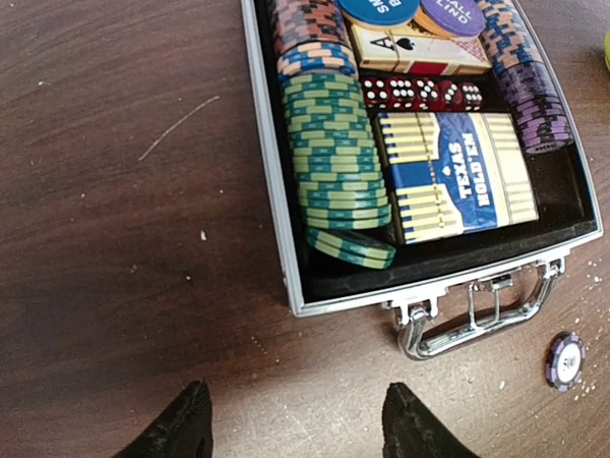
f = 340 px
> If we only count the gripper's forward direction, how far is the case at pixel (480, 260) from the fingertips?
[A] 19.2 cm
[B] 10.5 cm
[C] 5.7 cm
C
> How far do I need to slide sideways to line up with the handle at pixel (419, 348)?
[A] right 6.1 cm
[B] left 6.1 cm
A
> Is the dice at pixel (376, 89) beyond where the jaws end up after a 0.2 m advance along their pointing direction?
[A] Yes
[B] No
B
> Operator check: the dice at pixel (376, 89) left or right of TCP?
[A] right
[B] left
A
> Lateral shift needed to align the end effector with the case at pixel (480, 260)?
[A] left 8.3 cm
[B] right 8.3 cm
B
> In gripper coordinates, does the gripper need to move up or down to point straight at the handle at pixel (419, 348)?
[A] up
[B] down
B
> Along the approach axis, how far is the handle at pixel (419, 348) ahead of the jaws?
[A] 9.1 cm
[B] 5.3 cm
B
